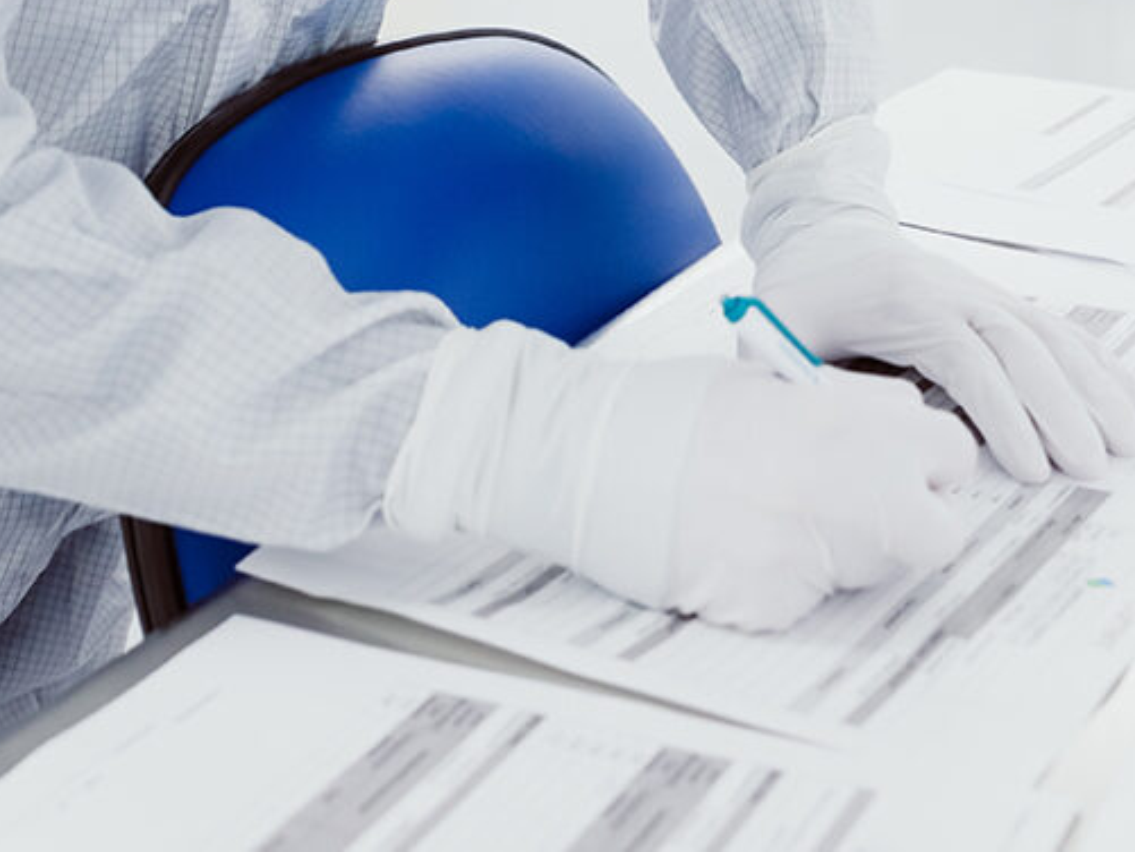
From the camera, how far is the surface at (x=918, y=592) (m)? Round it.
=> 1.03
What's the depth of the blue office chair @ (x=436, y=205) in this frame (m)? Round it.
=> 1.24
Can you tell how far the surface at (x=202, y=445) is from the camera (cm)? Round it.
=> 101
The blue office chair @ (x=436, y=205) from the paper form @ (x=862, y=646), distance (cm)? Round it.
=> 33
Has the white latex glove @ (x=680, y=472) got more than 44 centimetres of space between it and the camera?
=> Yes
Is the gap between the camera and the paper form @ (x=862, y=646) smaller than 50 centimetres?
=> No
